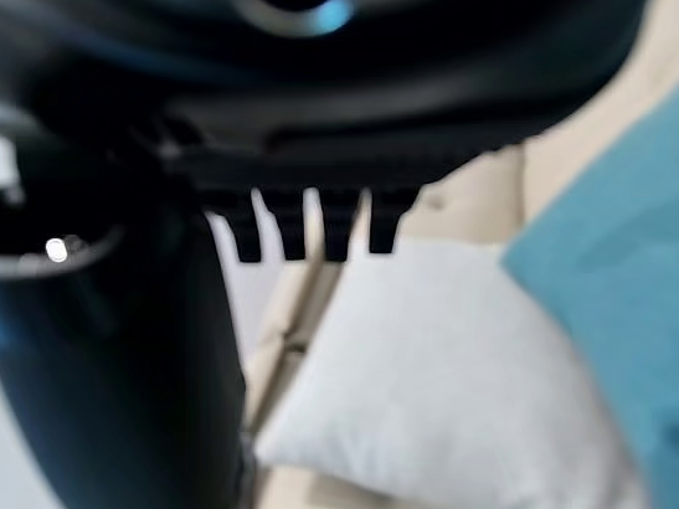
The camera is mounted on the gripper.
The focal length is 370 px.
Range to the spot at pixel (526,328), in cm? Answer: That's 38.3 cm.
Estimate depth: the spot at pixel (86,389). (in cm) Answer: Its depth is about 5.9 cm.
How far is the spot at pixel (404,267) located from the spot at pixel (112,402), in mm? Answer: They're about 482 mm apart.
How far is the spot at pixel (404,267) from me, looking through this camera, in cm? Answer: About 52.5 cm.
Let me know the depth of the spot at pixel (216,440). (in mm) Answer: Close to 76 mm.
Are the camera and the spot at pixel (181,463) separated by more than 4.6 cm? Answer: Yes.
